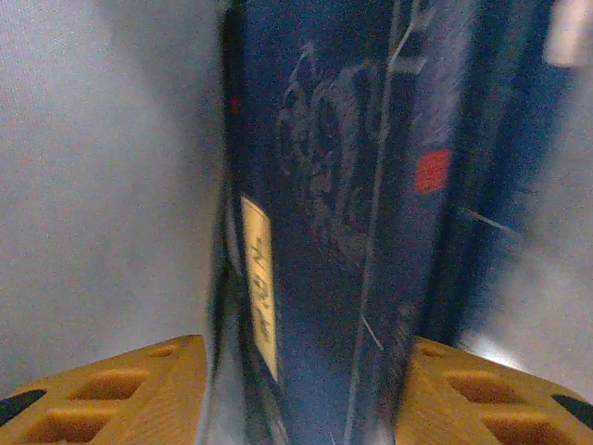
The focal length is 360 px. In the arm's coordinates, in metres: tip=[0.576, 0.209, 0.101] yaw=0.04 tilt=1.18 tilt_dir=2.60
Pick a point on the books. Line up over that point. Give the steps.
Books: at (334, 213)
Going straight down, the gripper lands at: (322, 356)
Offset right in the picture ≈ 0.017 m
Offset up in the picture ≈ 0.036 m
Picture right, in the arm's axes = (cos(yaw), sin(yaw)) = (cos(0.04), sin(0.04)) = (0.999, 0.040)
Picture up, in the arm's axes = (-sin(yaw), cos(yaw)) = (-0.040, 0.999)
Move = offset right × picture right + offset up × picture up = 0.017 × (0.999, 0.040) + 0.036 × (-0.040, 0.999) = (0.016, 0.037) m
New position = tip + move = (0.576, 0.209) + (0.016, 0.037) = (0.592, 0.246) m
Length of the move = √(0.016² + 0.037²) = 0.040 m
Lined up before moving (within 0.02 m)? 0.040 ≥ 0.02, so no
